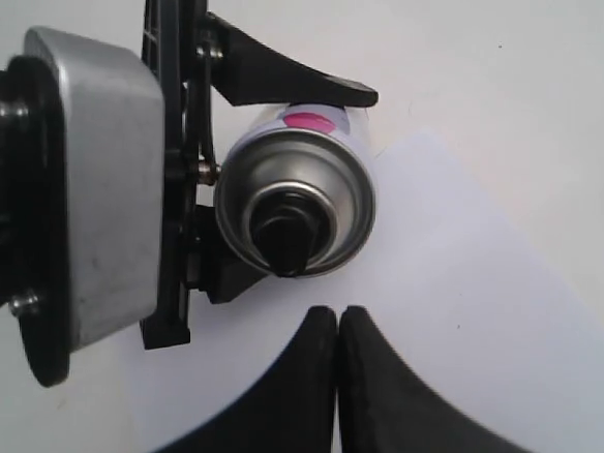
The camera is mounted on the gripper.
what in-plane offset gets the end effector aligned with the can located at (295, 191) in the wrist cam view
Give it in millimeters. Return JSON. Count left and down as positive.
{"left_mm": 12, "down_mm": -28}
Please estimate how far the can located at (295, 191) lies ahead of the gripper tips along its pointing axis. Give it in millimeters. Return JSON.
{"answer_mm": 53}
